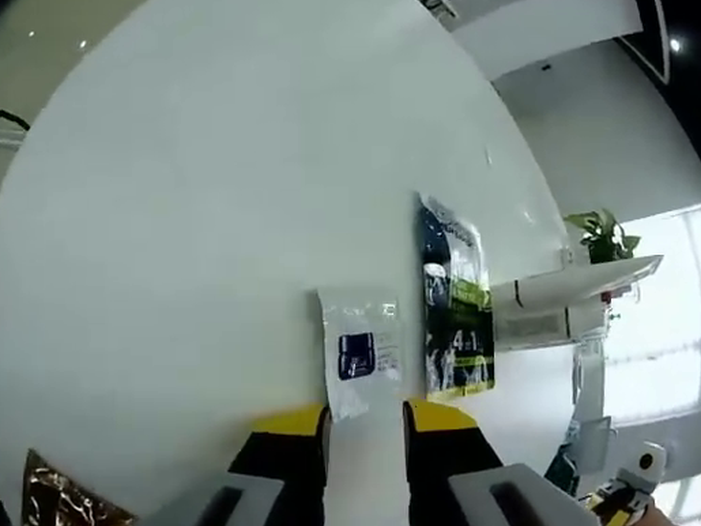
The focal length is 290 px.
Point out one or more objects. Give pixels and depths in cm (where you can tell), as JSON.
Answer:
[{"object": "gold foil packet", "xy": [64, 517]}, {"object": "dark green packet", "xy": [456, 303], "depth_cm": 21.3}, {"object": "blue label", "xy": [357, 350], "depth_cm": 14.4}, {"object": "white round table", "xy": [214, 200], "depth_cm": 11.1}, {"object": "plant", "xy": [602, 235], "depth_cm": 80.1}]

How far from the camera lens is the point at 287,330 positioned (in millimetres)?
122

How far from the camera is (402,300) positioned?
0.177 m

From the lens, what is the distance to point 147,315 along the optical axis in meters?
0.084

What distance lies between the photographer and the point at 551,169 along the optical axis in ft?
7.071

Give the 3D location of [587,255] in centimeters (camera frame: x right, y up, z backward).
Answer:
(92.7, 3.9, -84.8)

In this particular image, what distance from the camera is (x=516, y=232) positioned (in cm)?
42.2

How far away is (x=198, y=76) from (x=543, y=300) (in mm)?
301

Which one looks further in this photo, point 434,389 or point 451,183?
point 451,183

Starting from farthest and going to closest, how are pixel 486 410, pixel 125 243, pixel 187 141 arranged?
pixel 486 410 → pixel 187 141 → pixel 125 243

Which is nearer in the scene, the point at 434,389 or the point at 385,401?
the point at 385,401

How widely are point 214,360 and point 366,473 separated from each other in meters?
0.104

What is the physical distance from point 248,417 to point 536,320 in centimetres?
23.8

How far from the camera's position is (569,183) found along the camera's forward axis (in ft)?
6.608

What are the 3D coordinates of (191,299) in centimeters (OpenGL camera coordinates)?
(-6.1, -1.3, -9.7)

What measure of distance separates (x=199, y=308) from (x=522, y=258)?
46.1 cm

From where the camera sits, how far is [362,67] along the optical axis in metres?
0.215

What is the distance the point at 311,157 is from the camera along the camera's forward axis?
0.152 metres
